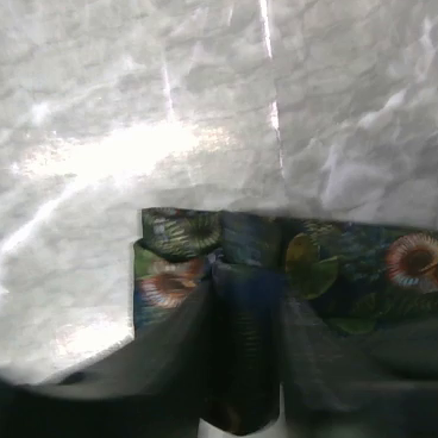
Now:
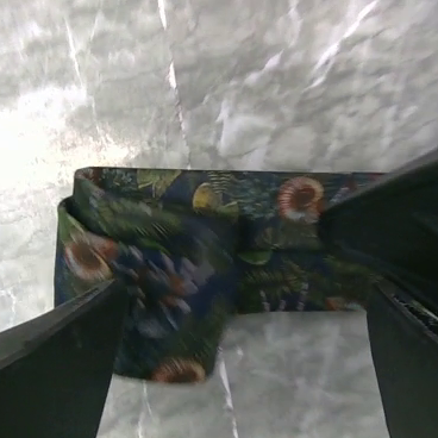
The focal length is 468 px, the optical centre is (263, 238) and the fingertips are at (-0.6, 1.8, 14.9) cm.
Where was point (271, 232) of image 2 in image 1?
[376, 298]
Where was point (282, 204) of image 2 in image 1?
[391, 265]
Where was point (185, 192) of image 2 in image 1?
[277, 242]
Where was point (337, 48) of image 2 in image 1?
out of view
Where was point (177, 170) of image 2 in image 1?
[270, 218]
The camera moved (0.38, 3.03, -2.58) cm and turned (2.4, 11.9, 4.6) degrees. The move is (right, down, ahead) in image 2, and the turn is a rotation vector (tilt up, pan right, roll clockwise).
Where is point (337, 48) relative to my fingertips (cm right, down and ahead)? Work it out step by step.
Match in image 1: out of view, so can't triangulate
Depth by eye ≈ 19.6 cm
Right of the camera = (x − centre x) × depth ÷ focal length = (337 − 263) × 19.6 ÷ 468 = 3.1 cm
Down from the camera = (y − centre y) × depth ÷ focal length = (48 − 238) × 19.6 ÷ 468 = -8.0 cm
Offset = (right, down, depth) − fingertips = (3.1, -8.0, 19.6) − (-0.6, 1.8, 14.9) = (3.7, -9.8, 4.7) cm
Would the fingertips close on that exact spot? no
